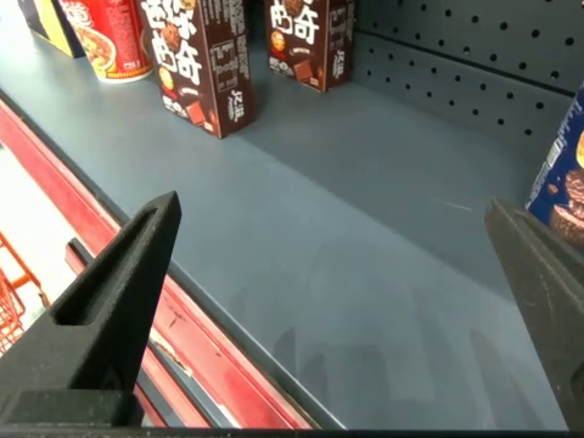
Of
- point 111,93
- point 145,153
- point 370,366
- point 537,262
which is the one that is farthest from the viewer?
point 111,93

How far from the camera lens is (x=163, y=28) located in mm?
315

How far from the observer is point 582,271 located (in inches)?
3.45

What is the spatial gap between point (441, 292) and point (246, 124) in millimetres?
219

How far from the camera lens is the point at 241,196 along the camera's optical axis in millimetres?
281

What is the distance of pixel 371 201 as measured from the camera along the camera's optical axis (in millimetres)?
275

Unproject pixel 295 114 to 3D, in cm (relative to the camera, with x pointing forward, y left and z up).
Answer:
(36.3, -0.3, 9.5)

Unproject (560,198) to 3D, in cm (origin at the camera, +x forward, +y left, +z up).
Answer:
(21.5, -15.0, 1.1)

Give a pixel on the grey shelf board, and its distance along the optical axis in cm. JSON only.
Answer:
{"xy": [344, 254], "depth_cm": 24.0}

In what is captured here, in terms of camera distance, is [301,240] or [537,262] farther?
[301,240]

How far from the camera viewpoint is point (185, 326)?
216 mm

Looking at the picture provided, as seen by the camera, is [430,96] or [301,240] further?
[430,96]

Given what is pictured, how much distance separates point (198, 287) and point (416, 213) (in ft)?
0.485

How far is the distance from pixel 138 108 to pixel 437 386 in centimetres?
34.8

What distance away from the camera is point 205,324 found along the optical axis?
206mm

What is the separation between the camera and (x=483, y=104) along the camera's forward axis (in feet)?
1.058

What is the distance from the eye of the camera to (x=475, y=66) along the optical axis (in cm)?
31.6

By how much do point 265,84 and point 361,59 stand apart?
10.1cm
